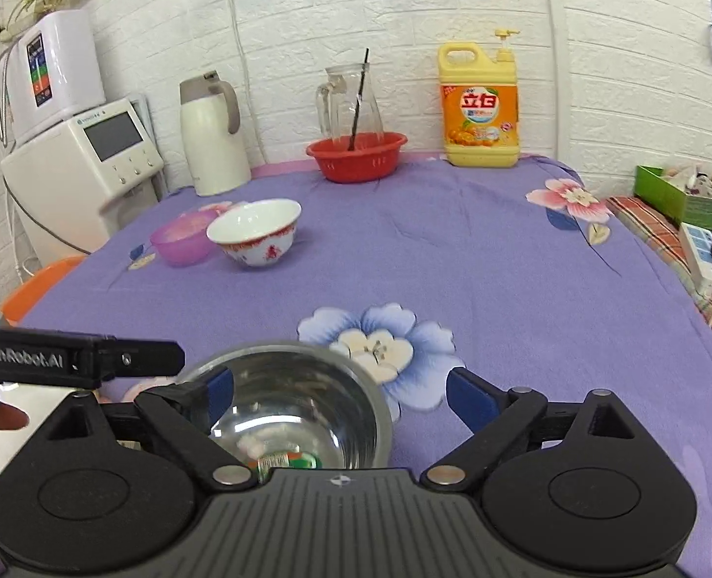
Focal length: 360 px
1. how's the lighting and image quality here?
it's brightly lit and mostly clear, though a bit soft in places.
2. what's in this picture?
a black robot gripper faces a table with a purple floral cloth, holding bowls, a pitcher, a glass jug and a big yellow bottle, against a white brick-patterned wall.
3. Depth of the steel bowl at column 303, row 397 from the viewer? In cm, please.
22.3 cm
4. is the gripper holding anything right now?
no, its jaws are open and empty
5. What distance separates the spot at pixel column 418, row 433 from the camera? In cm, please.
20.9 cm
